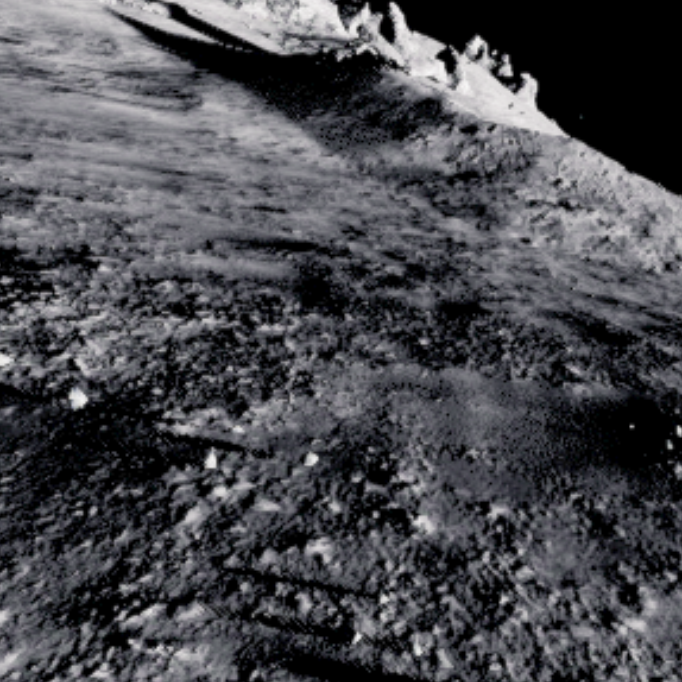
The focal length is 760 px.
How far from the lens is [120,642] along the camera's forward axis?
1498mm

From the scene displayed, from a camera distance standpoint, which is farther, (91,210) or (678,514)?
(91,210)

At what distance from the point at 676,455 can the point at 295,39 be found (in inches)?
1731

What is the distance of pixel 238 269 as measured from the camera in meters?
5.26

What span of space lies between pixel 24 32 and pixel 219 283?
24578mm

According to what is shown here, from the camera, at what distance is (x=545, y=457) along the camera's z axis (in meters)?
2.78

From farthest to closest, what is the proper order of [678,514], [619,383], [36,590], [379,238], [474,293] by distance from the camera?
[379,238], [474,293], [619,383], [678,514], [36,590]

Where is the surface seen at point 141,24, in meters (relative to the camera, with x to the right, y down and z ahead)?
(-8.68, -14.00, 33.23)

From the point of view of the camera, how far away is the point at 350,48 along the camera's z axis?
95.8 ft

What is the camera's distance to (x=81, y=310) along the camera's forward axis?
141 inches

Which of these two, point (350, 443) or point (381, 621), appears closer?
point (381, 621)

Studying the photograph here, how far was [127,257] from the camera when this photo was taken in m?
4.78

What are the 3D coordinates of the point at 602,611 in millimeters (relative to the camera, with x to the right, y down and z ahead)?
(626, 635, 1818)

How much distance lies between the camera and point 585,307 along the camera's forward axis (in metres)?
7.09

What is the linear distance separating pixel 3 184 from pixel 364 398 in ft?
14.2

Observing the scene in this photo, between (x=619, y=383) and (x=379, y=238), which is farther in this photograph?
(x=379, y=238)

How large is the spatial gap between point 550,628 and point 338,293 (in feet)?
12.4

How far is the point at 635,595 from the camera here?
191cm

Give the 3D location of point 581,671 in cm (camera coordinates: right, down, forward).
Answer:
(50, 67, 159)

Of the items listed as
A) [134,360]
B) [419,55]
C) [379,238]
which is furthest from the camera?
[419,55]

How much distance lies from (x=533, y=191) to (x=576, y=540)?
1750 cm

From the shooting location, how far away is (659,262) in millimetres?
16230

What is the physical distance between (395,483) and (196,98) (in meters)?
21.0
